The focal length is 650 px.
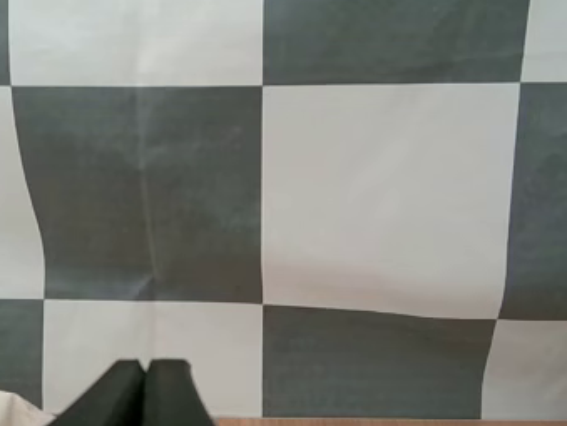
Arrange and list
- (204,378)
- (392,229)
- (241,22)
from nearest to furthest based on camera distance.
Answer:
1. (241,22)
2. (392,229)
3. (204,378)

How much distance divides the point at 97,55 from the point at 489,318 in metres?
0.306

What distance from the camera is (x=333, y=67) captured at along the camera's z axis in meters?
0.394

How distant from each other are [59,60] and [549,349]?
37.5 centimetres

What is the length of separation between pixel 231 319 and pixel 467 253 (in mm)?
163

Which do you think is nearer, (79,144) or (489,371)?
(79,144)

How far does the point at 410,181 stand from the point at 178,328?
0.187 metres

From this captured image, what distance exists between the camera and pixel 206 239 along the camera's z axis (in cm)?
42.7

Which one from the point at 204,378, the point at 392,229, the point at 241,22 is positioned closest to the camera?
the point at 241,22

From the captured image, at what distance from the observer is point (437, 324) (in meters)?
0.448

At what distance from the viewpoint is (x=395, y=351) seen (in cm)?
45.7

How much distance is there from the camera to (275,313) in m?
0.450

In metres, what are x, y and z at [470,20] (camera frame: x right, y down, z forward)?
(0.110, -0.113, 0.393)

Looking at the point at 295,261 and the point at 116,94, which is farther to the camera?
the point at 295,261

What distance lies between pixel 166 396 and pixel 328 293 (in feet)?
1.131

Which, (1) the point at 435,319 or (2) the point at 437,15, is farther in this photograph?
(1) the point at 435,319

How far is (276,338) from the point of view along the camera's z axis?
454 mm

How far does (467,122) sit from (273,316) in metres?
0.179

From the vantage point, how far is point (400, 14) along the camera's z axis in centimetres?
38.9

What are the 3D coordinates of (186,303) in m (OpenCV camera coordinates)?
(-0.068, 0.063, 0.448)

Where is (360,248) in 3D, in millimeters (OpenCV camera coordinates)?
(49, 23, 428)

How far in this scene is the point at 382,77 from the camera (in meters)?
0.398

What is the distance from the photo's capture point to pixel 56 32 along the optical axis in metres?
0.385
